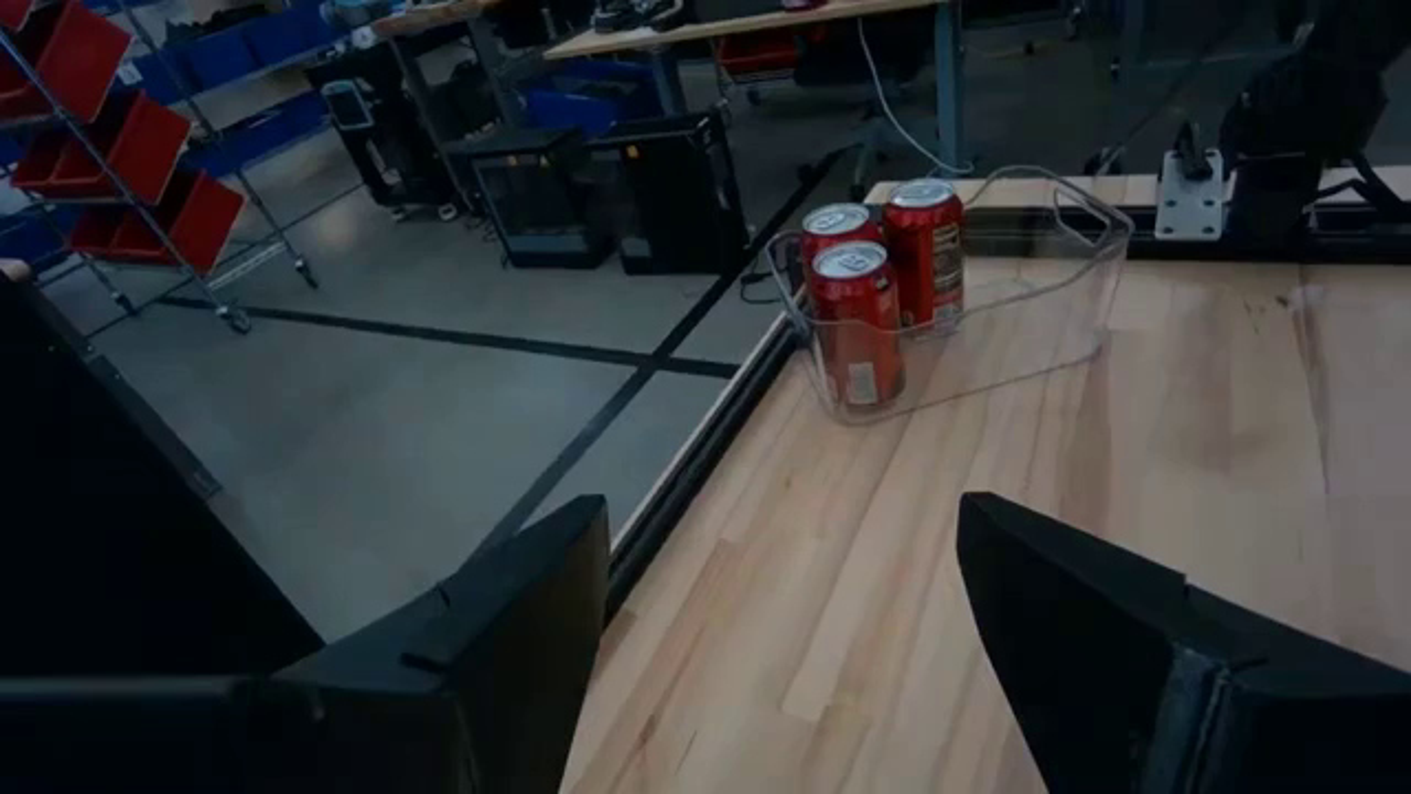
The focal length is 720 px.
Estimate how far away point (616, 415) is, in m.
2.197
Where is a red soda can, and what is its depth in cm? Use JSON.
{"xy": [841, 221], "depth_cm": 57.9}
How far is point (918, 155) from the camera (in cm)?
307.8
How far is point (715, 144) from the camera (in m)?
2.628
